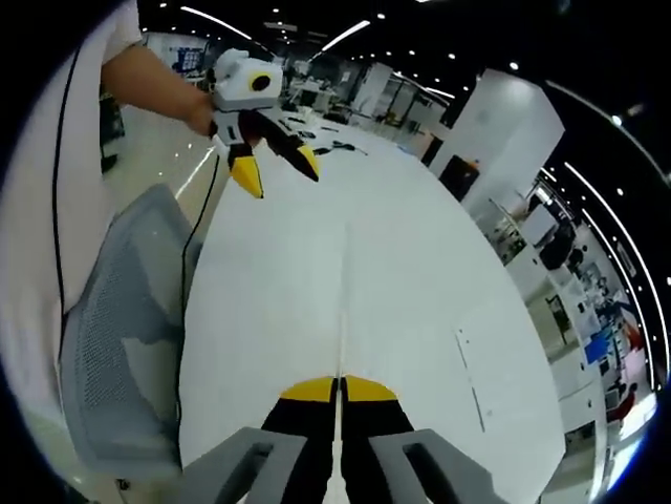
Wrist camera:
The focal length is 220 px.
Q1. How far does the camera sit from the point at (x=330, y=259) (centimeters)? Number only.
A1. 48.6

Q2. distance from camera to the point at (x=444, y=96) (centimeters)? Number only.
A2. 378.9

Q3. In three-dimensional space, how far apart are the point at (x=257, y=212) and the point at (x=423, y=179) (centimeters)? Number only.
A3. 104.2

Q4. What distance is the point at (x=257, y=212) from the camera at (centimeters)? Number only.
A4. 50.3

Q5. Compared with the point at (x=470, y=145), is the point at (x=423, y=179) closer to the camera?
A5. yes

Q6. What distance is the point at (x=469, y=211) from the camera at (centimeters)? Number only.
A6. 238.7

